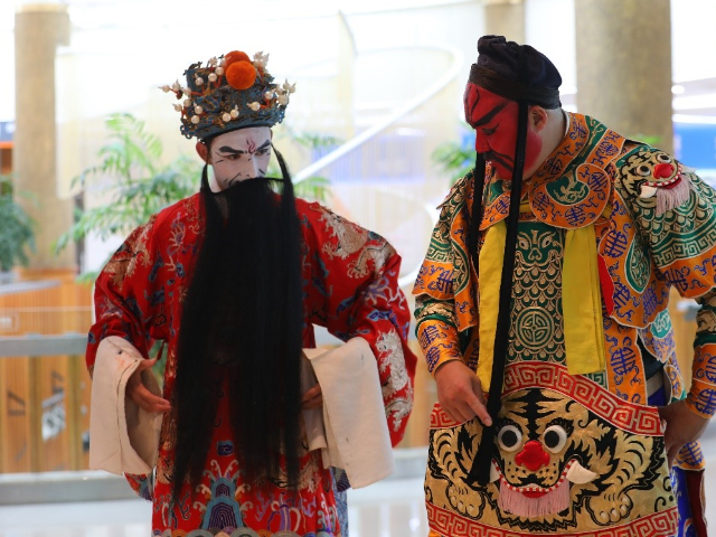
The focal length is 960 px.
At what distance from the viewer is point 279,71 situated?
606 cm

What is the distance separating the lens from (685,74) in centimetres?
817

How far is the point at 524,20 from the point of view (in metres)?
6.97

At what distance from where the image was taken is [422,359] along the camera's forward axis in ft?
16.1

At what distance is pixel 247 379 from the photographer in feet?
6.39

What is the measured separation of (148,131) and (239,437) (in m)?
4.03

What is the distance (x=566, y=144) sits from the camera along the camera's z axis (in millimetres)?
1626

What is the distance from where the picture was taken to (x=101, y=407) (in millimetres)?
2031

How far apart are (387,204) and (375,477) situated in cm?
433

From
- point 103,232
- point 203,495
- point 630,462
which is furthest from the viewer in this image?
point 103,232

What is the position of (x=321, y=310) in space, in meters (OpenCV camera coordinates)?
(-0.08, 0.09, 2.13)

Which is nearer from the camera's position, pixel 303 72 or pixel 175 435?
pixel 175 435

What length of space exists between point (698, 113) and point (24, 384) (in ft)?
29.4

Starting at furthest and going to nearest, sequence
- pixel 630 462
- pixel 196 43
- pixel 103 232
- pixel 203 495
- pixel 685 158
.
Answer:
pixel 685 158 → pixel 196 43 → pixel 103 232 → pixel 203 495 → pixel 630 462

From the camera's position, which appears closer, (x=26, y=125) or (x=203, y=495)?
(x=203, y=495)

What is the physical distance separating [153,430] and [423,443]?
2.97m

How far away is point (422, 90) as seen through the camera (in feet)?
21.2

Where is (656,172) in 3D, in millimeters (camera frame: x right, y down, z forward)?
(484, -155, 1551)

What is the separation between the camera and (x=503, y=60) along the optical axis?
1589 mm

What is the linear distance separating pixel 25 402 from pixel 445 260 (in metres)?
3.28

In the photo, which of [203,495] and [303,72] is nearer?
[203,495]

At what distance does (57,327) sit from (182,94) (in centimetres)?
310

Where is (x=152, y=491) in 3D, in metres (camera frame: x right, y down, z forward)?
(-0.45, 0.49, 2.12)
